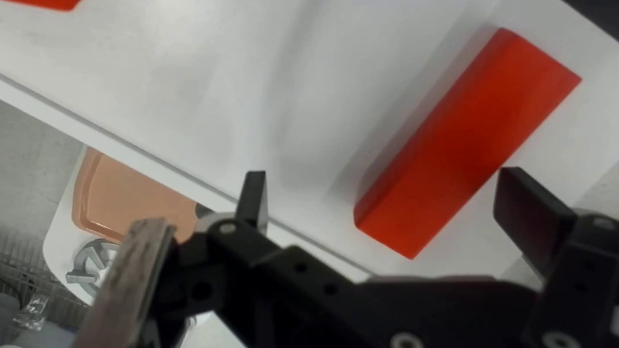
The span of the orange-red block at (513, 84) along its longest direction is 9.1 cm.
The physical width of the orange-red block at (513, 84) comes out to 3.2 cm.
